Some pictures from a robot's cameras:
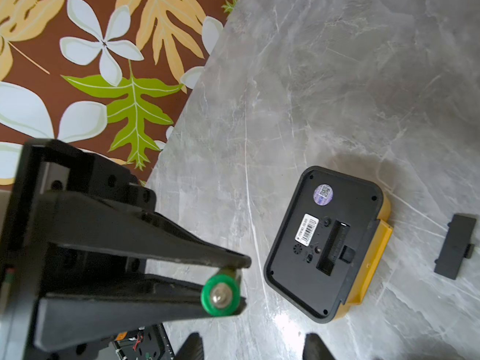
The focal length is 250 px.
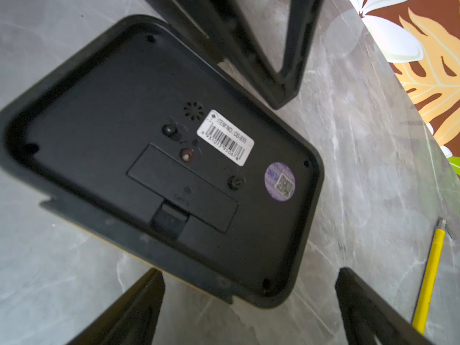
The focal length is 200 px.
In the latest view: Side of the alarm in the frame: left.
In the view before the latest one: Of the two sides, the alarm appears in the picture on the right.
